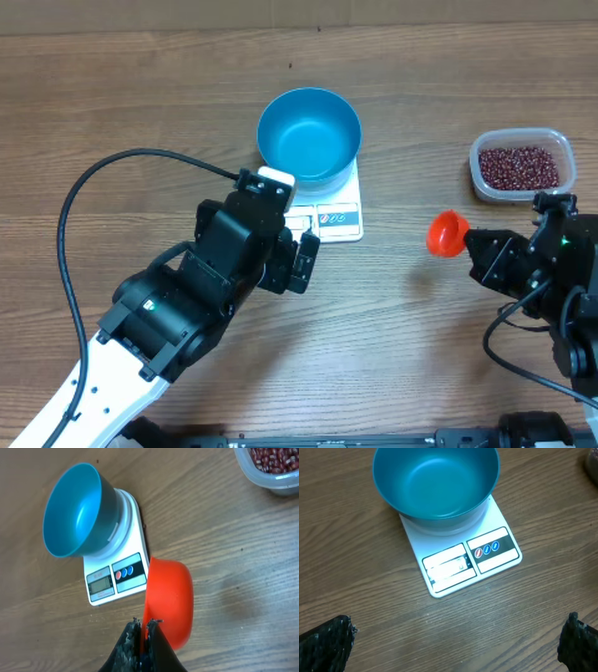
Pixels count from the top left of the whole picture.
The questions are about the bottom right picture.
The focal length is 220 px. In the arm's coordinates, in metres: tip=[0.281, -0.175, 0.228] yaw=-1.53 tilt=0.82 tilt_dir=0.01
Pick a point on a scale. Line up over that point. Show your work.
Scale: pixel (472, 557)
Going straight down, the gripper lands at: (453, 632)
Error right in the image ~ 0.027 m
Error up in the image ~ 0.107 m
Image right, in the arm's axes = (cos(yaw), sin(yaw)) = (cos(-1.53), sin(-1.53)) = (0.041, -0.999)
Image up, in the arm's axes = (-sin(yaw), cos(yaw)) = (0.999, 0.041)
Move = error right * image right + error up * image up = 0.027 * (0.041, -0.999) + 0.107 * (0.999, 0.041) = (0.108, -0.023) m
Target = tip + move = (0.281, -0.175) + (0.108, -0.023) = (0.389, -0.198) m
Length of the move = sqrt(0.108**2 + (-0.023)**2) = 0.110 m
Lined up already (within 0.02 m)? 0.110 >= 0.02, so no
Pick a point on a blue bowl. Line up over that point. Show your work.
Blue bowl: pixel (435, 483)
Going straight down, the gripper lands at: (453, 632)
Error right in the image ~ -0.032 m
Error up in the image ~ 0.219 m
Image right, in the arm's axes = (cos(yaw), sin(yaw)) = (cos(-1.53), sin(-1.53)) = (0.041, -0.999)
Image up, in the arm's axes = (-sin(yaw), cos(yaw)) = (0.999, 0.041)
Move = error right * image right + error up * image up = -0.032 * (0.041, -0.999) + 0.219 * (0.999, 0.041) = (0.217, 0.041) m
Target = tip + move = (0.281, -0.175) + (0.217, 0.041) = (0.498, -0.134) m
Length of the move = sqrt(0.217**2 + 0.041**2) = 0.221 m
Lined up already (within 0.02 m)? 0.221 >= 0.02, so no
